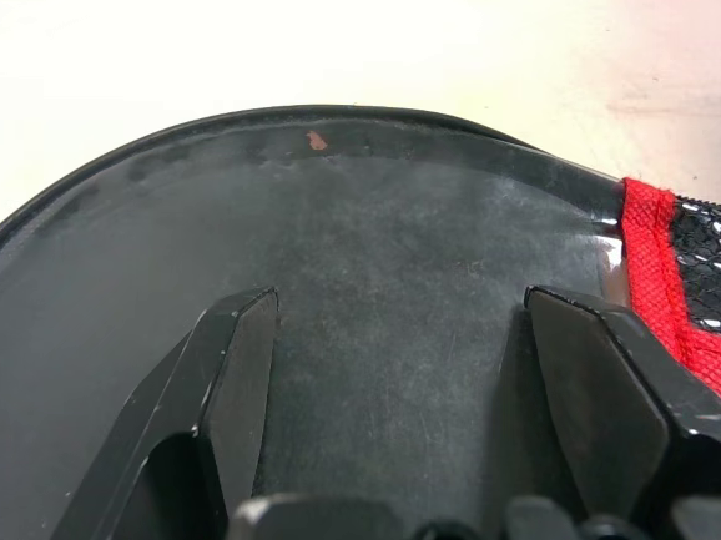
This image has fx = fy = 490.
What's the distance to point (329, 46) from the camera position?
approx. 20.1cm

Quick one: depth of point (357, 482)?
approx. 9.1cm

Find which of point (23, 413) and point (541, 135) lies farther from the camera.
point (541, 135)

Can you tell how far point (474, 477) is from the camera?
approx. 9.0cm

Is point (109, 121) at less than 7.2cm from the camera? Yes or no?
no

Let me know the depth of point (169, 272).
approx. 12.2cm

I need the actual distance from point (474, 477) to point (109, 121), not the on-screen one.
approx. 15.6cm

